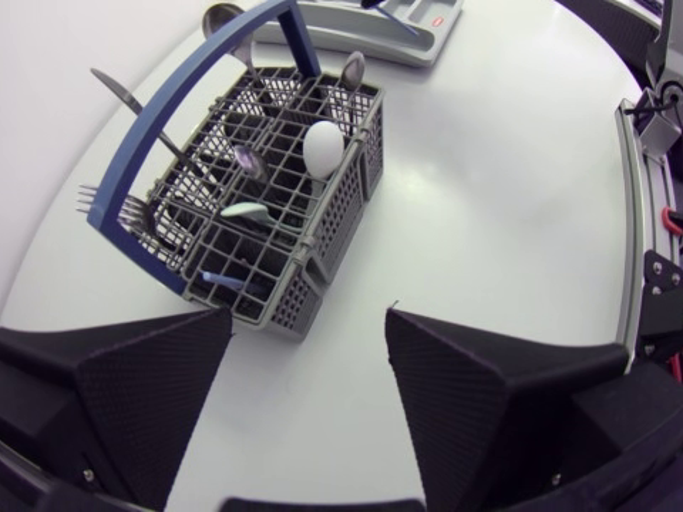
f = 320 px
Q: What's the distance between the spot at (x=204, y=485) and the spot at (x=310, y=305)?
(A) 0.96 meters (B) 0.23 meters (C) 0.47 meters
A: (B) 0.23 meters
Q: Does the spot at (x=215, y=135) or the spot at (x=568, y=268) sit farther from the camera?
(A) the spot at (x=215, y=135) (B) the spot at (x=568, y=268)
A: (B) the spot at (x=568, y=268)
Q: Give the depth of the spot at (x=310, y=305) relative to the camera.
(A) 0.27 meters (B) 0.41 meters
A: (A) 0.27 meters
